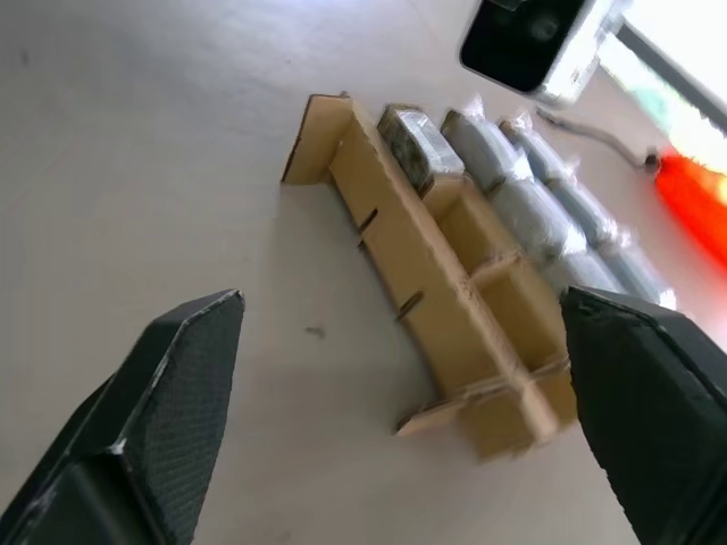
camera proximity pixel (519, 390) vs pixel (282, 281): pixel (519, 390)
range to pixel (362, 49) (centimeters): 36.1
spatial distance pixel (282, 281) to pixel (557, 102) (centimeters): 12.9
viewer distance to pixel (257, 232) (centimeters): 20.7
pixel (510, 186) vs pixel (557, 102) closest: pixel (557, 102)
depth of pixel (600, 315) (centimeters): 8.3
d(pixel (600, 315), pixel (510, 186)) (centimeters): 16.1
